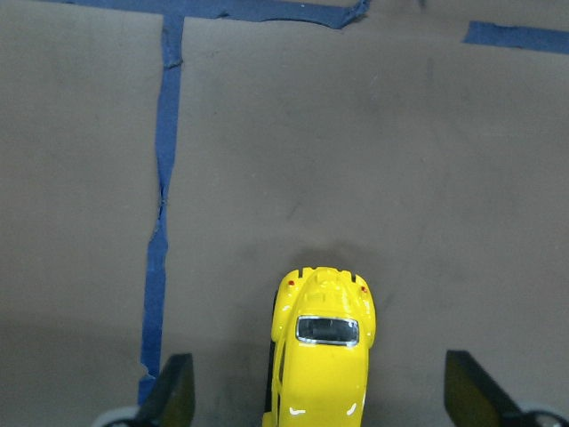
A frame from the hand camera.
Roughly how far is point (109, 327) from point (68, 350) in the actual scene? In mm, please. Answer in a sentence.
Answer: Going straight from point (109, 327) to point (68, 350) covers 25 mm.
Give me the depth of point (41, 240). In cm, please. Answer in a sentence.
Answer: The camera is separated from point (41, 240) by 20.3 cm.
